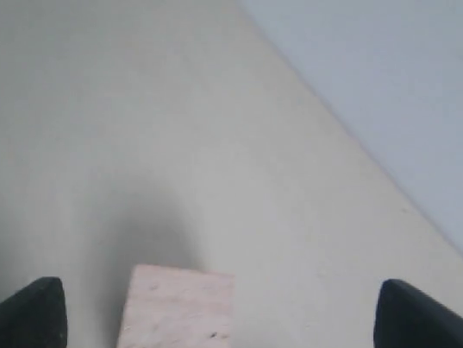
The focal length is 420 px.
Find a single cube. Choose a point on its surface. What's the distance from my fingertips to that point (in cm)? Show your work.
Where the fingertips would meet: pixel (218, 303), depth: about 12.0 cm
Single cube: pixel (174, 341), depth: about 22.9 cm
Ahead = object depth - fingertip depth = 22.9 - 12.0 = 10.9 cm
Right of the fingertips: about -2.4 cm
Down from the fingertips: about 4.9 cm
Distance = sqrt(ahead^2 + right^2 + down^2) = sqrt(10.9^2 + (-2.4)^2 + 4.9^2) = 12.2 cm
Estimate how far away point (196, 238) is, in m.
0.33
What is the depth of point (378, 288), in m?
0.34
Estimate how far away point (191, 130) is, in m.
0.39
